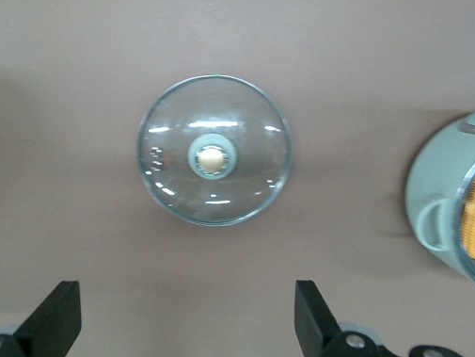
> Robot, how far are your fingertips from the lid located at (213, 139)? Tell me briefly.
Measured from the fingertips, the lid located at (213, 139) is 41 centimeters away.
